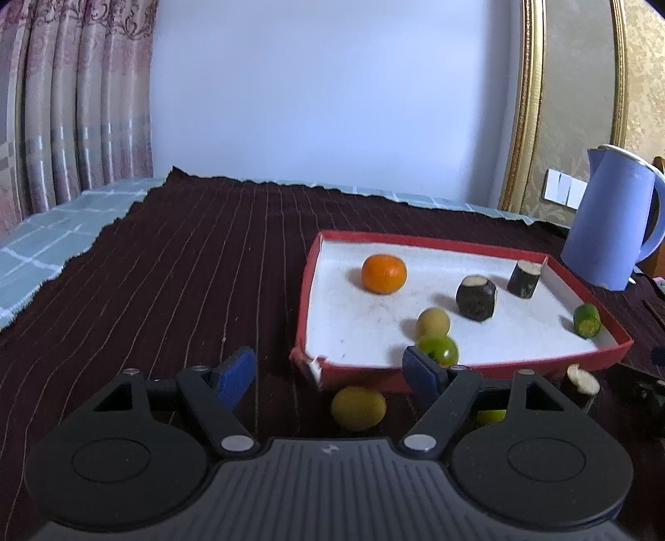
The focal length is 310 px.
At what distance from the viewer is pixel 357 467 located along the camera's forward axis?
5.3 cm

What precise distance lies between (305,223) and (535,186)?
69.9 cm

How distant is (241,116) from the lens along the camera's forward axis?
2.903 ft

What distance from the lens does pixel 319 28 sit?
28.09 inches

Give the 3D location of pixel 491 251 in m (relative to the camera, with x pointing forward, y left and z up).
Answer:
(0.349, -0.201, 0.032)

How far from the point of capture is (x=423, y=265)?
34.9 cm

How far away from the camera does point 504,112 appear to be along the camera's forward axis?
727 mm

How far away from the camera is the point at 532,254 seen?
0.350m

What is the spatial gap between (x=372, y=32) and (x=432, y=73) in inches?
8.58

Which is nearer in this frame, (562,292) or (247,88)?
(562,292)

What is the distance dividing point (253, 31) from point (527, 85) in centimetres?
83.1

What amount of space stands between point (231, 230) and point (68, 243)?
0.867ft

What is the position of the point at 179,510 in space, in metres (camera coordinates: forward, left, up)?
(0.038, 0.026, -0.041)

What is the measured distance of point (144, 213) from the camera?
0.443 metres

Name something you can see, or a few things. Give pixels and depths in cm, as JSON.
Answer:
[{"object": "yellowish ball", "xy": [432, 323], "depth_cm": 23.0}, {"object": "red tray", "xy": [540, 363], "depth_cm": 17.8}, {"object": "yellow fruit", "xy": [357, 408], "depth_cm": 16.0}, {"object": "dark striped cloth", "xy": [166, 291], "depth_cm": 26.6}, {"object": "cane stub", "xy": [579, 385], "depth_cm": 15.9}, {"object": "green round fruit", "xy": [439, 349], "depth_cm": 19.1}]

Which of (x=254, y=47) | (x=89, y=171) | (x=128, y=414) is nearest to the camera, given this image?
(x=128, y=414)

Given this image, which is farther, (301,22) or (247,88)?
(247,88)

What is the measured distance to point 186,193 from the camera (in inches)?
21.13
